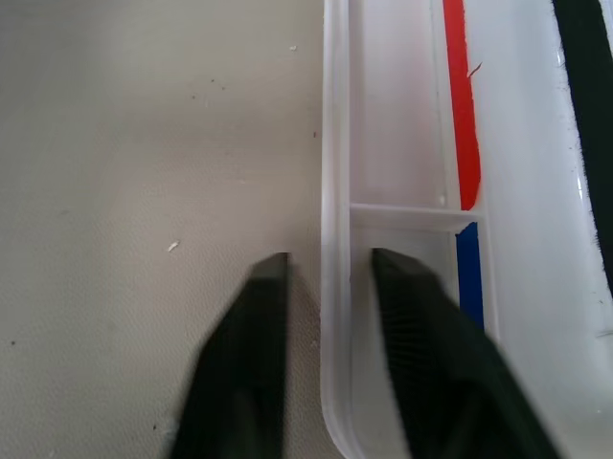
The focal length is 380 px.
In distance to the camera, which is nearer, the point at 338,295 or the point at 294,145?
the point at 338,295

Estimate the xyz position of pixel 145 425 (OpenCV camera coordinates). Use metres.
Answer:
(-0.038, 0.048, 0.092)

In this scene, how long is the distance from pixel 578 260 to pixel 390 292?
6.2 cm

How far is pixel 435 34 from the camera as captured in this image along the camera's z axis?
4.83 inches

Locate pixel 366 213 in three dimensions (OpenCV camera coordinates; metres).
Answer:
(0.018, -0.004, 0.103)

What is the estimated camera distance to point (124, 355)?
0.317 feet

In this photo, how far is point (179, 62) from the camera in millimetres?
120

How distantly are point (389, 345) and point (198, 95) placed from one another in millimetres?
92

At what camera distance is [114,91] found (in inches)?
4.61

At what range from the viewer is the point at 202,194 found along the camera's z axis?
0.11 metres

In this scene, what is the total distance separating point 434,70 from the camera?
0.12 meters

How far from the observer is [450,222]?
104 millimetres

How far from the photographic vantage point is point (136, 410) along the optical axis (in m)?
0.09

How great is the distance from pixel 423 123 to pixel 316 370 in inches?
3.22

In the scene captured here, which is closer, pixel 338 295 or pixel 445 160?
pixel 338 295

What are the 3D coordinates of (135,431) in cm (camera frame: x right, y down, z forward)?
(-4.0, 4.9, 9.2)

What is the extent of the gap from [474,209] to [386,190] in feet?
0.08

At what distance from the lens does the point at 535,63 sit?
0.11 metres

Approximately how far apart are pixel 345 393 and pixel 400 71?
10.1 cm

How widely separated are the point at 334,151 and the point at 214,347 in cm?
6.6
